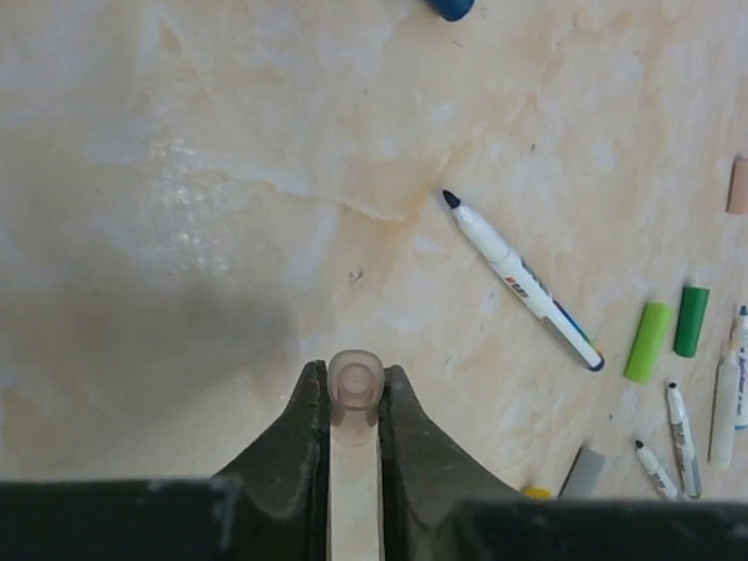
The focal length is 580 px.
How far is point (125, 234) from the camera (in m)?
0.126
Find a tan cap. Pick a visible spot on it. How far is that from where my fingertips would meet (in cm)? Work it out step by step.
Where the fingertips would meet: pixel (360, 381), depth: about 14.9 cm
Tan cap: pixel (744, 185), depth: about 32.4 cm
Forward = object depth - fingertip depth = 32.4 - 14.9 = 17.5 cm
Right of the fingertips: about 21.7 cm
Down from the fingertips: about -8.7 cm
Straight-line distance = sqrt(forward^2 + right^2 + down^2) = sqrt(17.5^2 + 21.7^2 + (-8.7)^2) = 29.2 cm
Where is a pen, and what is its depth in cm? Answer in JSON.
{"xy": [479, 231], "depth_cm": 19.0}
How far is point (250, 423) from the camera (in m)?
0.160
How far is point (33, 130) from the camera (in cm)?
11.0
